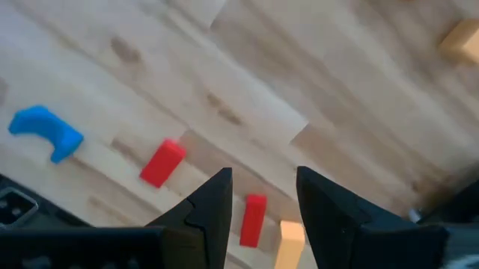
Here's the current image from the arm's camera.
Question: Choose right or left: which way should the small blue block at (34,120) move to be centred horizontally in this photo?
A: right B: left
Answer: A: right

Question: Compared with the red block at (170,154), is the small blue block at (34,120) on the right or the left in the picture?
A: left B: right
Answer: A: left

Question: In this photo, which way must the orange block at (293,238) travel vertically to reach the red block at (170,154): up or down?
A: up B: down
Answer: A: up

